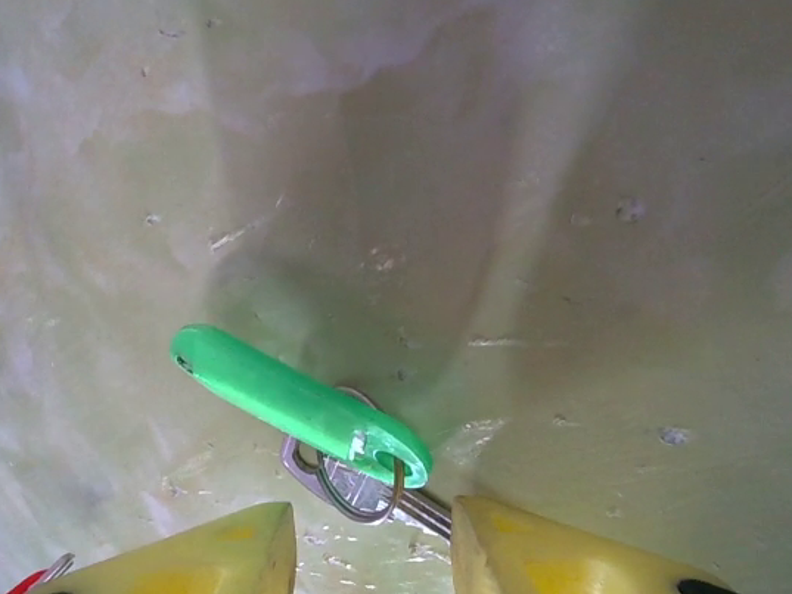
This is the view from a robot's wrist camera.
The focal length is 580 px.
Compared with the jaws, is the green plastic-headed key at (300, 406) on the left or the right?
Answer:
For alignment with the green plastic-headed key at (300, 406), the direction of travel is left.
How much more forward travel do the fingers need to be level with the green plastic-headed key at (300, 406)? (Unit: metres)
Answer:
The gripper's remaining advance to be level with the green plastic-headed key at (300, 406) is 0.005 m.
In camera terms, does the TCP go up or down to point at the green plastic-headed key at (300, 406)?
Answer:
The gripper, to aim squarely at the green plastic-headed key at (300, 406), must move in the image up.
